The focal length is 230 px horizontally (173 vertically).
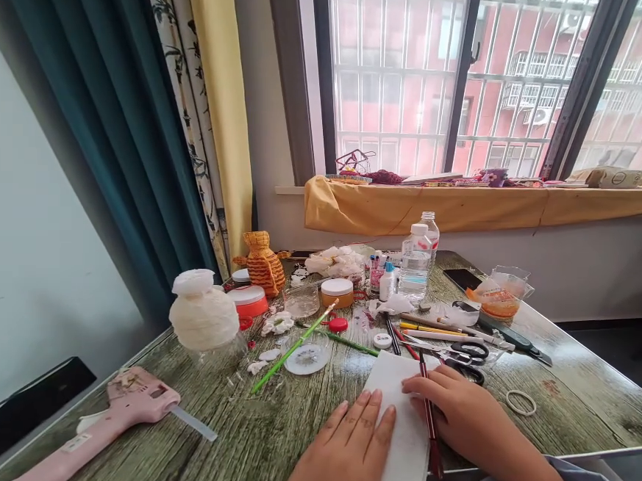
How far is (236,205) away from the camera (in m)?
0.64

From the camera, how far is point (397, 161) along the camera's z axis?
1315 millimetres

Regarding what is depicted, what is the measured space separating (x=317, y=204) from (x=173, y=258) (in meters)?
0.39

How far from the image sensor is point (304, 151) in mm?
702

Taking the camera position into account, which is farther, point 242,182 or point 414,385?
point 242,182

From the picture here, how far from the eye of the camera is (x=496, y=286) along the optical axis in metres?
0.36

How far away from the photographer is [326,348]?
0.36 m

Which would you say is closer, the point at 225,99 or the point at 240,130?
the point at 225,99

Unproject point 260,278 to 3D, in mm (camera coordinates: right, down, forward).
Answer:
(-114, 102, 512)

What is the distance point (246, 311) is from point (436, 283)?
0.42m

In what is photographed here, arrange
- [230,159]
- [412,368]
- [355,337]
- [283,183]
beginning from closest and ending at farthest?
[412,368]
[355,337]
[230,159]
[283,183]

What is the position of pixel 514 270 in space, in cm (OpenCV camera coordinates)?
(36.4, 7.7, 37.1)

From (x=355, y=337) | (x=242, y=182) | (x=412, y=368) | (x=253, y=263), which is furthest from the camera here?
(x=242, y=182)

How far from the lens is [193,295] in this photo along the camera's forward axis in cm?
31.0

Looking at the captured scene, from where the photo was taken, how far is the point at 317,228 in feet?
2.26

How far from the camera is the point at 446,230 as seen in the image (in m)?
0.72

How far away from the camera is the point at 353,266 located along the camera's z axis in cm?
52.9

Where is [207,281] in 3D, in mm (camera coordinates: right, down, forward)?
(-130, 67, 322)

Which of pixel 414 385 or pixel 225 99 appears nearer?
pixel 414 385

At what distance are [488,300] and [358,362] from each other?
27.3 centimetres

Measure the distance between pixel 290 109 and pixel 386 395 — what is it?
824mm

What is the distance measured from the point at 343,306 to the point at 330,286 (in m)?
0.06

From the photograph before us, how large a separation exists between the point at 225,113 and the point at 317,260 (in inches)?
17.39
